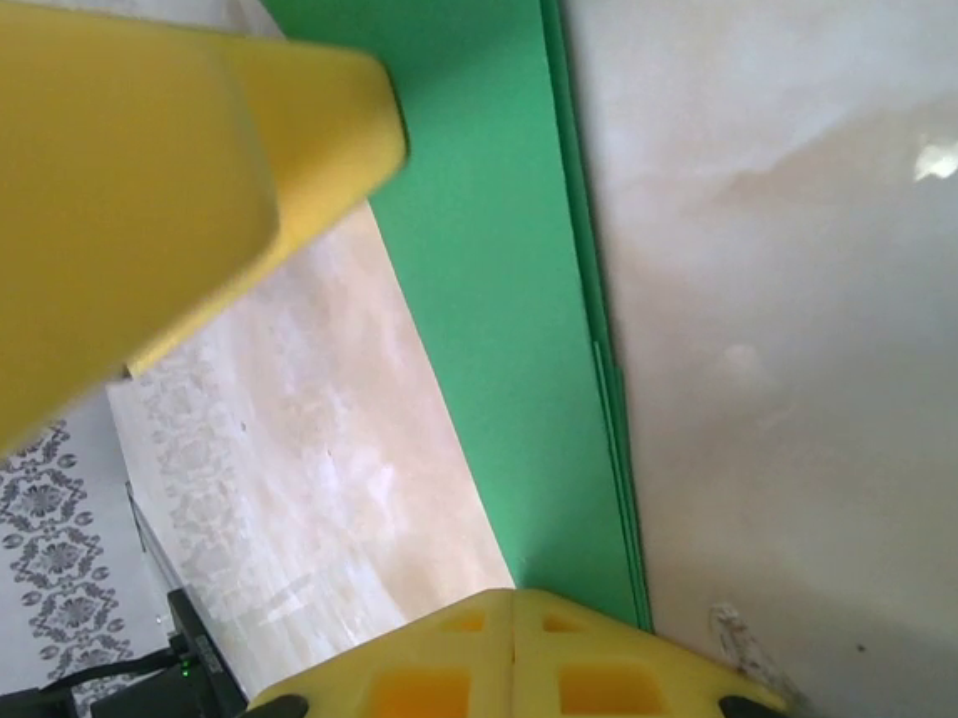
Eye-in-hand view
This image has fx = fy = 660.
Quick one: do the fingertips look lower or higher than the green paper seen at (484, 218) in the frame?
lower

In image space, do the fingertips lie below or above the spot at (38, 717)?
above

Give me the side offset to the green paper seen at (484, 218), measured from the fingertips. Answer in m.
left: 0.004

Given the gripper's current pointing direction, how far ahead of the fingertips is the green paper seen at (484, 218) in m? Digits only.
0.010

